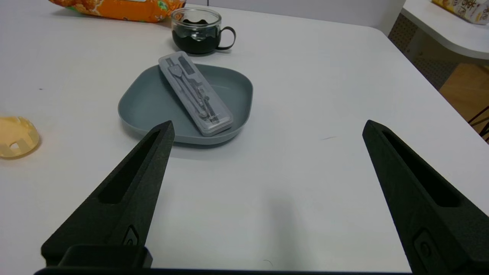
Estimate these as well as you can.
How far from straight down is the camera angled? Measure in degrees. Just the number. 46
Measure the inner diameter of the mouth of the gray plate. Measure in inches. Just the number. 5.4
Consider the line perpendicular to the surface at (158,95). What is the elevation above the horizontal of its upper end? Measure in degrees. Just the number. 84
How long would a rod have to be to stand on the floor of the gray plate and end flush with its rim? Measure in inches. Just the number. 0.7
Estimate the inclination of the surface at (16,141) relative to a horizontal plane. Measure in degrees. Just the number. 14
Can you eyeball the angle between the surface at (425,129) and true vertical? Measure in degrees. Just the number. 90
